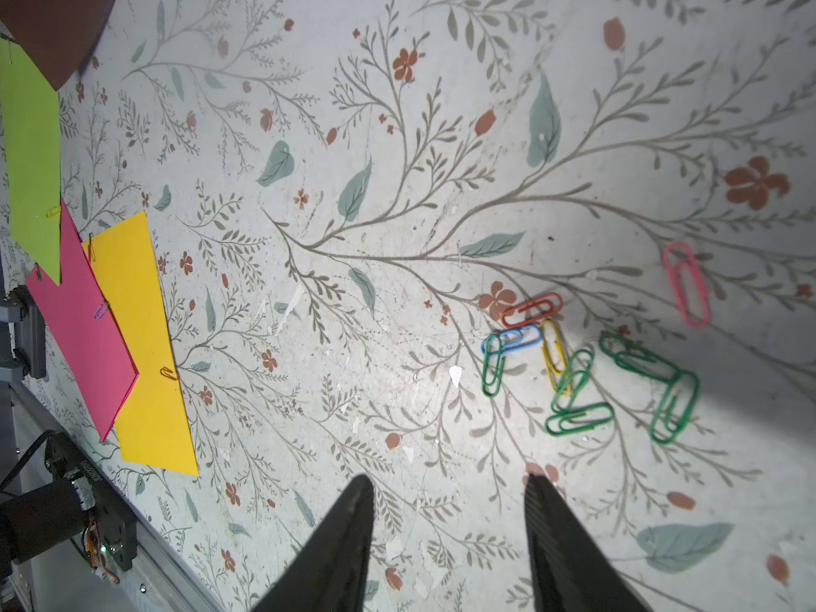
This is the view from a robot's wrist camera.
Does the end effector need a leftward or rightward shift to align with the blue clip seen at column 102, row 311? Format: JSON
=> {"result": "left"}
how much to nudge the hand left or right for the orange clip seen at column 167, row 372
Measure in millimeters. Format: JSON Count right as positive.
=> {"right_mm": -240}
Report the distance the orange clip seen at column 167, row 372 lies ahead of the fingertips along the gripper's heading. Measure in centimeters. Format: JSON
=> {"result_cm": 17}
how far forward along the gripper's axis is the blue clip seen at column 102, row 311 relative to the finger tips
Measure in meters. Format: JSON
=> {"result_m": 0.23}
